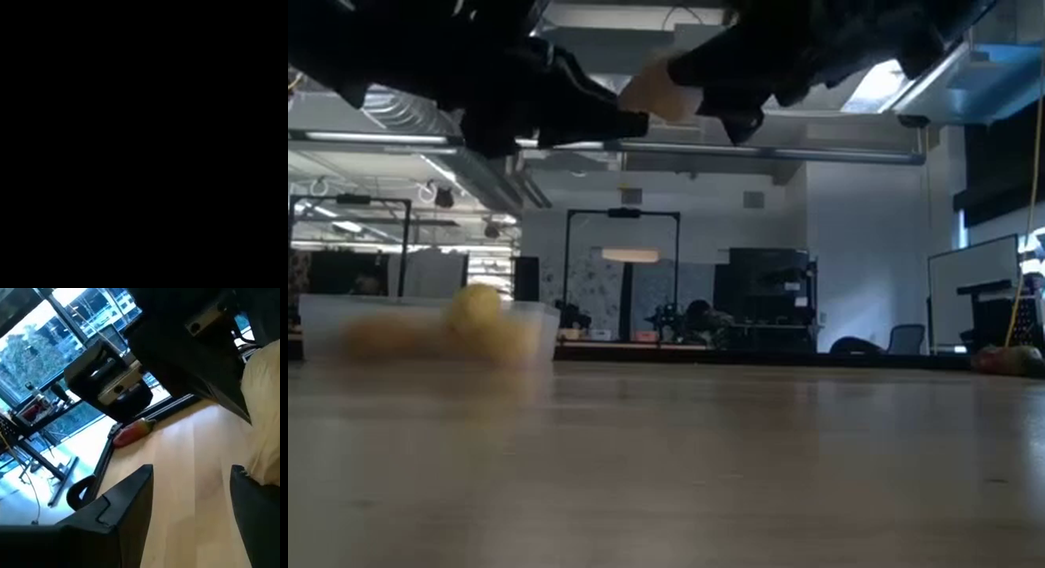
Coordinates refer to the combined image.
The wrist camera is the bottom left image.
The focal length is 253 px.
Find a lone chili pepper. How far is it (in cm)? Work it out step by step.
Pixel: (131, 432)
Edge pixels: (113, 443), (155, 420)
Apparent size = √((155 - 113)² + (443 - 420)²) = 48 px
Actual size ≈ 12.6 cm
Distance from the camera = focal length · actual size / apparent size = 253 · 12.6 / 48 = 66.4 cm
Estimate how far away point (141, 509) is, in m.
0.078
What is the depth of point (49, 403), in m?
2.230
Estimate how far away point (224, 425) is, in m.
0.469
